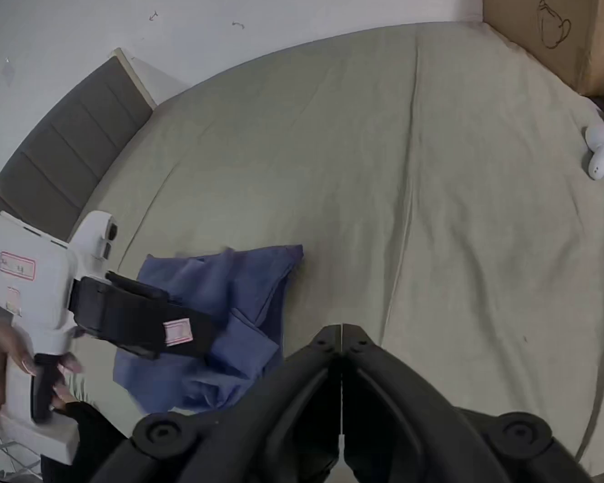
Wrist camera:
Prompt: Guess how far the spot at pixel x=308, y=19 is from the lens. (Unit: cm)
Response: about 70.9 centimeters

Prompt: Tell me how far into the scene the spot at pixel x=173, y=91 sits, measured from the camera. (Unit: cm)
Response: about 101.5 centimeters

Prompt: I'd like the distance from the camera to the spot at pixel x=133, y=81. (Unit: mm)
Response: about 911 millimeters

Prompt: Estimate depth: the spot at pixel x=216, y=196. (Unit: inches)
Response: about 16.1 inches

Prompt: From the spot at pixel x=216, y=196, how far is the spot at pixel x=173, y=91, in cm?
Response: about 100.5 centimeters

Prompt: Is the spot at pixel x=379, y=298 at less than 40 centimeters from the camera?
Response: yep

